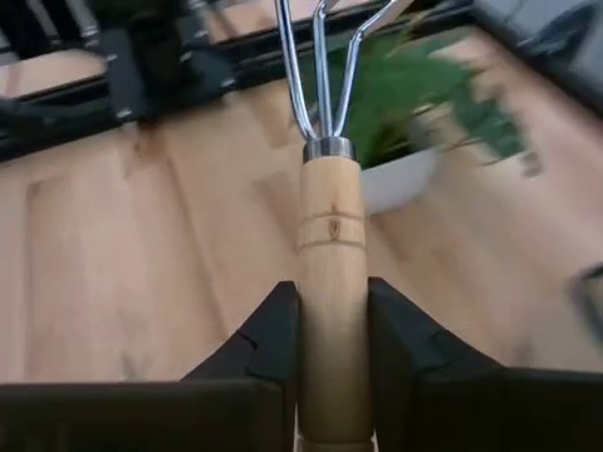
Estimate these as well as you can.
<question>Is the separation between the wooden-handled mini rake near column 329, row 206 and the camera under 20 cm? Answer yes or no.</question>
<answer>yes</answer>
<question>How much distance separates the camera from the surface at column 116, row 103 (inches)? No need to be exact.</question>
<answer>16 in</answer>
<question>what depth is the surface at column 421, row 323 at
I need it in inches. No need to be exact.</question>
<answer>3 in</answer>
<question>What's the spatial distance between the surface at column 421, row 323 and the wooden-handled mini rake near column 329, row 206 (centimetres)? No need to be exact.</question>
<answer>3 cm</answer>
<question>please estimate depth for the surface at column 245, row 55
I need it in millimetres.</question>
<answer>455 mm</answer>
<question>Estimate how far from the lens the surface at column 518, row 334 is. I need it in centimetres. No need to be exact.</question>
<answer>28 cm</answer>
